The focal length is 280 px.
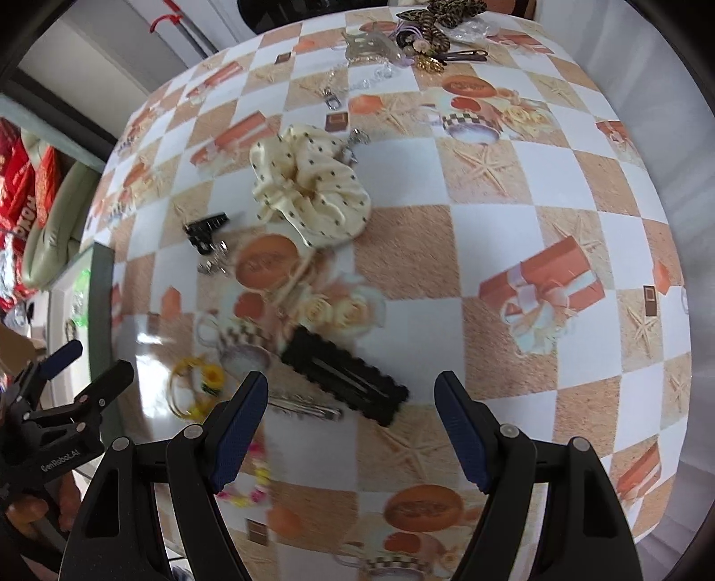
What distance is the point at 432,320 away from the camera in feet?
0.529

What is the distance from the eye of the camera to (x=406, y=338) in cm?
16.3

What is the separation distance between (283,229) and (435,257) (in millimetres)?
109

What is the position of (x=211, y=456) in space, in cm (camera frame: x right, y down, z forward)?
(-4.0, 4.4, 6.3)

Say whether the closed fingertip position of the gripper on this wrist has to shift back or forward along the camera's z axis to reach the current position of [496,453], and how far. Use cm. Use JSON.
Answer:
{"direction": "back", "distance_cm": 6.6}

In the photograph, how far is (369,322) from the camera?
0.169 m

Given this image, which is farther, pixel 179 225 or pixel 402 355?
pixel 179 225

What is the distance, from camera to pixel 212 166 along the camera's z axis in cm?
22.3

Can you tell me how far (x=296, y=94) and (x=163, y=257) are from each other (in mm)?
211

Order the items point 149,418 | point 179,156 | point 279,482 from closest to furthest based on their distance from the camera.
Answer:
point 279,482 → point 149,418 → point 179,156

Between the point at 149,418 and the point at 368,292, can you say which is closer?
the point at 368,292

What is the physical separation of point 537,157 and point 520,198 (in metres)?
0.051

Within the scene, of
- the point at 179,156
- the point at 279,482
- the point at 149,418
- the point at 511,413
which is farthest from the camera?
the point at 179,156

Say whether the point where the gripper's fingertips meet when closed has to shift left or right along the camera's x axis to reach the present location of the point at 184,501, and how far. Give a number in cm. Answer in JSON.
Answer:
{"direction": "left", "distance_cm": 4.1}

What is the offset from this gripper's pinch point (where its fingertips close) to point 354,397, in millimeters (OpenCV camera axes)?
(1, 17, 26)

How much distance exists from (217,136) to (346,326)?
0.818 ft

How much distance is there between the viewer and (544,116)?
16.2 cm

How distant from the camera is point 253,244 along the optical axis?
19.6cm

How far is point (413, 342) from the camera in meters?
0.162

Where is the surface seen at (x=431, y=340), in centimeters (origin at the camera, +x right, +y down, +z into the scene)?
(4.8, 2.1, 16.0)

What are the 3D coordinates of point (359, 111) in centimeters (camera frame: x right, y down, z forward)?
(0.8, -16.8, 19.7)

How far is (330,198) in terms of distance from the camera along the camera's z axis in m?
0.164

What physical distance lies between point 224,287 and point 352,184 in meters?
0.121

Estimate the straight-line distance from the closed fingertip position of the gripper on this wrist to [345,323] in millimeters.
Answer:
50

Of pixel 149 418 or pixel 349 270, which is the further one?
pixel 149 418

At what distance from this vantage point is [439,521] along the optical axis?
137 mm
